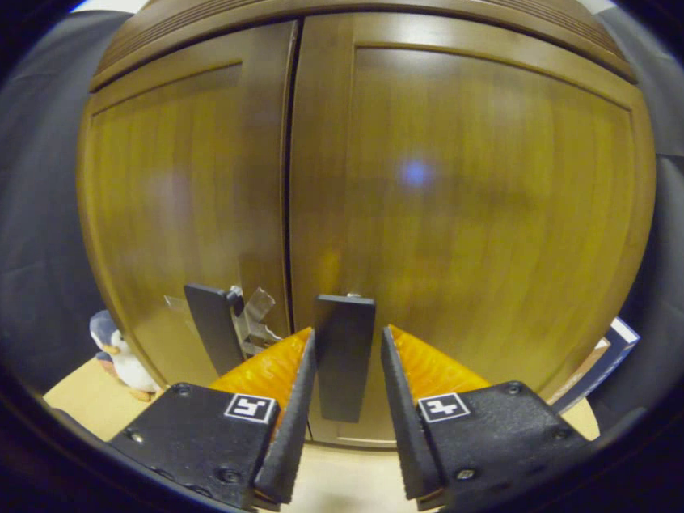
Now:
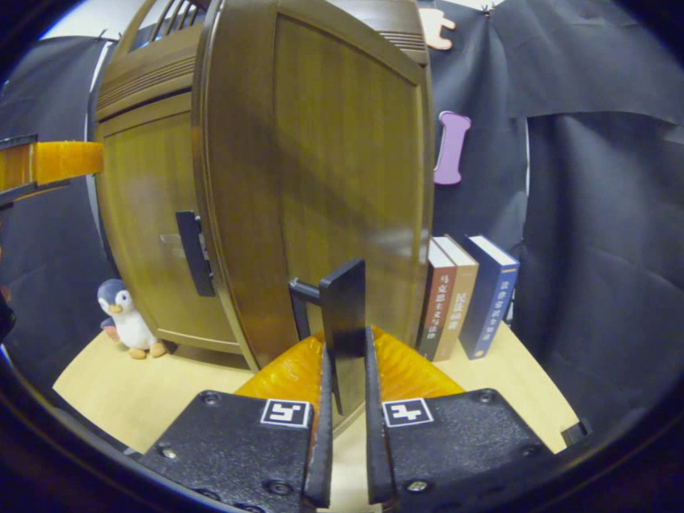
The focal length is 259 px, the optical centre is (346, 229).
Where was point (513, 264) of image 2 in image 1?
[635, 340]
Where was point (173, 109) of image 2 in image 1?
[202, 56]
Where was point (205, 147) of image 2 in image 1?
moved
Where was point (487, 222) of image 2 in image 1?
hidden
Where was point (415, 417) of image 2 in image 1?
on the gripper
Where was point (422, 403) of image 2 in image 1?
on the gripper
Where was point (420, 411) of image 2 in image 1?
on the gripper
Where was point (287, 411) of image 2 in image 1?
on the gripper
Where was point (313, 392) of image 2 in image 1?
on the gripper
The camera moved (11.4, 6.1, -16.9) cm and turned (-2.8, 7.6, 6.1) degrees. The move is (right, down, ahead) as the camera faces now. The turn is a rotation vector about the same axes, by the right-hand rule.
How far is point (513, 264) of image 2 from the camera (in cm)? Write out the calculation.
Same point in image 1: (635, 340)
Lens distortion: too large to triangulate
Depth by eye ≈ 36.4 cm
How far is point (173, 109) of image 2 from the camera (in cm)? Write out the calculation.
Same point in image 1: (202, 56)
Lens distortion: too large to triangulate
Depth by eye ≈ 26.7 cm
